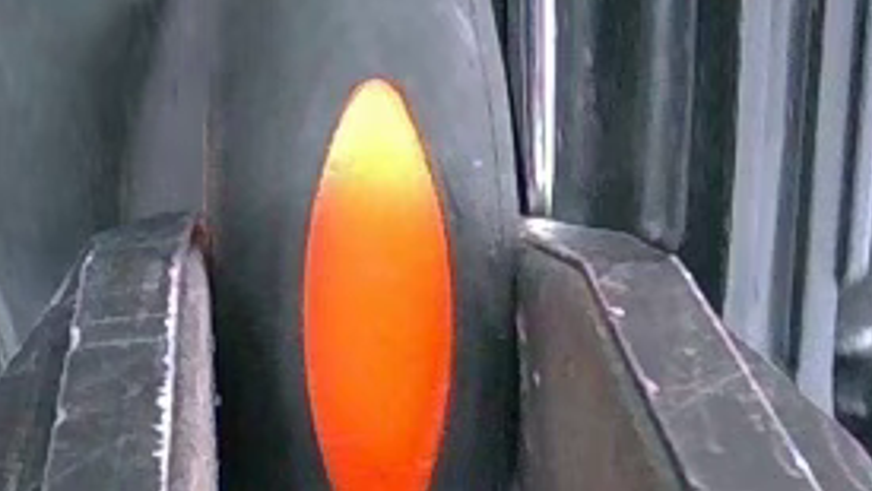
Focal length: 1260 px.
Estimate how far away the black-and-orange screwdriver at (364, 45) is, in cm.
8.8
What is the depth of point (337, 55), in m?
0.083
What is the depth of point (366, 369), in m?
0.083
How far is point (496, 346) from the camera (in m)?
0.086
